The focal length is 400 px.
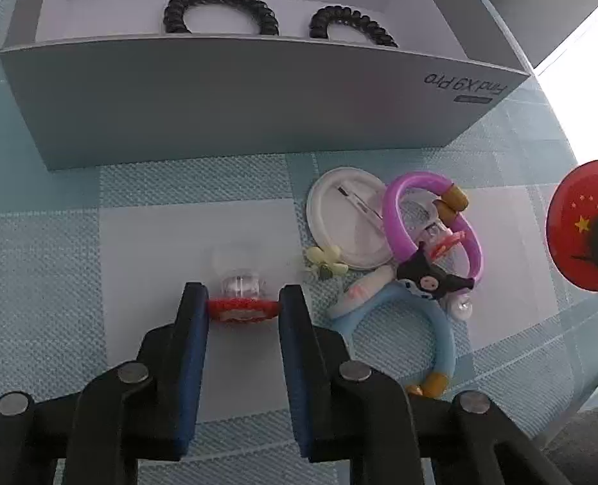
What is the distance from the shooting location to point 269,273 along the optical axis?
0.454 ft

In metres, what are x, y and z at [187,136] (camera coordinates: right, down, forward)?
(-0.036, -0.034, 0.122)

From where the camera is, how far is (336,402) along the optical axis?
78mm

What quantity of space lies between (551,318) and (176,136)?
0.20 m

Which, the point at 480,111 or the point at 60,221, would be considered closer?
the point at 60,221

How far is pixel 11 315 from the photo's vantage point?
0.333 ft

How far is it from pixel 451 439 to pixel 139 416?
6.3 cm

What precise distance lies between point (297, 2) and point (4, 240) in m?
0.18

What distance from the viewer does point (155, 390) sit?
7.5 centimetres

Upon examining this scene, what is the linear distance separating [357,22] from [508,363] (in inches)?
7.41

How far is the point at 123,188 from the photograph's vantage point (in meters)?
0.13

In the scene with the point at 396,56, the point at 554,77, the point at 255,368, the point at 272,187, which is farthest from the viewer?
the point at 554,77

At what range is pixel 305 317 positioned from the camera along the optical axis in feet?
0.34

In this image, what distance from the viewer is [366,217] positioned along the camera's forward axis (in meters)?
0.16

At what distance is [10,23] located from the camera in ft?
0.22

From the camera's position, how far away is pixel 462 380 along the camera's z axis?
154 millimetres

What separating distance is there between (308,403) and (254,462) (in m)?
0.06

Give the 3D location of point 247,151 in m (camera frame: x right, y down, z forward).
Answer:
(-0.019, -0.034, 0.144)

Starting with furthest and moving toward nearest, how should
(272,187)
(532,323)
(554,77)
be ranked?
(554,77)
(532,323)
(272,187)

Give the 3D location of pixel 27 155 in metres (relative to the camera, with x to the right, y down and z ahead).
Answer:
(-0.098, -0.030, 0.116)

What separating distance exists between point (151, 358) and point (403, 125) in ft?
0.41

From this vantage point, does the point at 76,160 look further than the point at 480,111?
No

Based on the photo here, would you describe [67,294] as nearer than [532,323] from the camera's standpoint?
Yes
